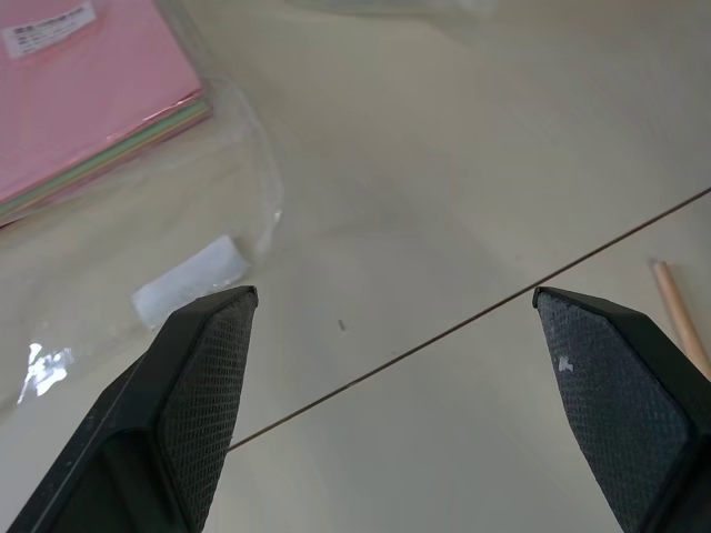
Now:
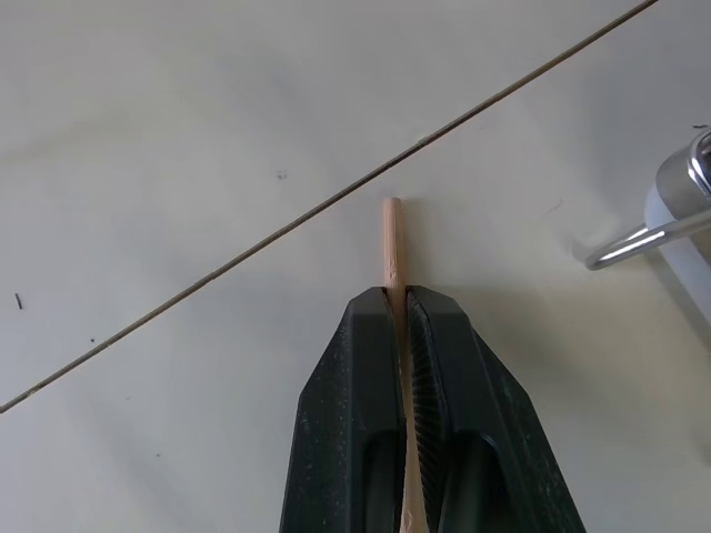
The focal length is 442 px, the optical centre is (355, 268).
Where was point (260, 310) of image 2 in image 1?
[495, 345]
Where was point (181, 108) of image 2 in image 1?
[428, 211]
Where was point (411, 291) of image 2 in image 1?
on the gripper
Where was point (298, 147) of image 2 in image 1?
[512, 242]
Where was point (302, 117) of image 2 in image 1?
[514, 223]
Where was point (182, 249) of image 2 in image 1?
[435, 302]
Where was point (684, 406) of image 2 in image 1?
out of view
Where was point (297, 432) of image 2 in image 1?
on the gripper
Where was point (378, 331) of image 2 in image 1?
on the gripper
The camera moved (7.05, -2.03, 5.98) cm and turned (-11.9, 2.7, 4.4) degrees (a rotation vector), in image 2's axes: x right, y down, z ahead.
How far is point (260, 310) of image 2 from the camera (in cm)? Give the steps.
Match in image 1: (495, 345)
Lens distortion: small
With the camera's turn undone = (495, 345) rotated by (11.9, -2.7, -4.4) degrees = (473, 242)
Parallax in x = 473 - 260 = 213 px
Pixels from centre = 473 - 355 = 118 px
Depth = (focal length × move right - pixels from centre × move ahead) / parallax = (442 × 7.05 - 118 × 5.98) / 213 = (3116.1 - 705.64) / 213 = 2410.46 / 213 = 11.3 cm
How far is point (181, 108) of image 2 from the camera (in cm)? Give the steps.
Match in image 1: (428, 211)
Lens distortion: small
With the camera's turn undone = (428, 211) rotated by (11.9, -2.7, -4.4) degrees = (401, 109)
Parallax in x = 401 - 181 = 220 px
Pixels from centre = 401 - 355 = 46 px
Depth = (focal length × move right - pixels from centre × move ahead) / parallax = (442 × 7.05 - 46 × 5.98) / 220 = (3116.1 - 275.08) / 220 = 2841.02 / 220 = 12.9 cm
